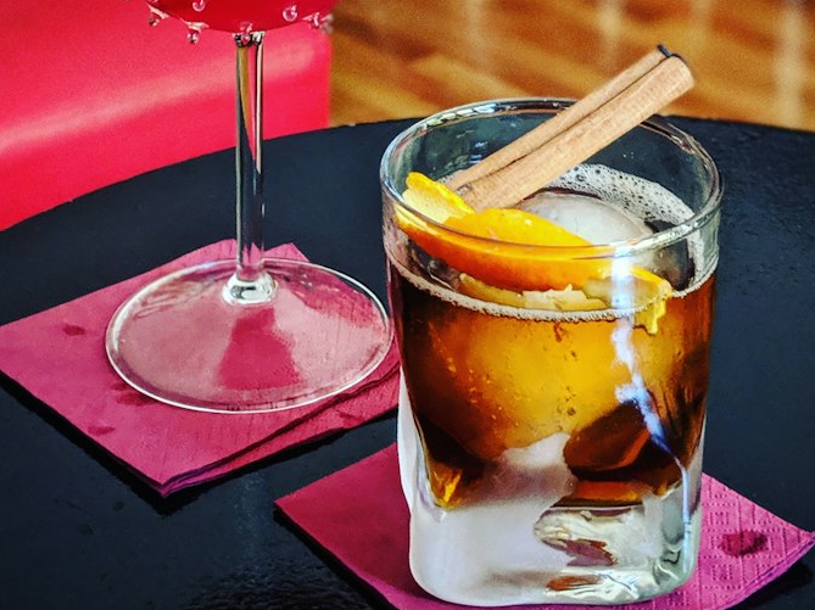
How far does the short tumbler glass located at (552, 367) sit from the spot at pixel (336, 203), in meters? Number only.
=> 0.249
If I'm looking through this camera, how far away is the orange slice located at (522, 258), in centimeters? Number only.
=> 60.1
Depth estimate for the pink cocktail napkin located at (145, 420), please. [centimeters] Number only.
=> 72.2
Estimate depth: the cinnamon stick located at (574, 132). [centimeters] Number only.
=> 64.5
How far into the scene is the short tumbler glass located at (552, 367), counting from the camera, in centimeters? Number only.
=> 61.0
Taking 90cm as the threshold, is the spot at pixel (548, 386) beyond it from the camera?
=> nope
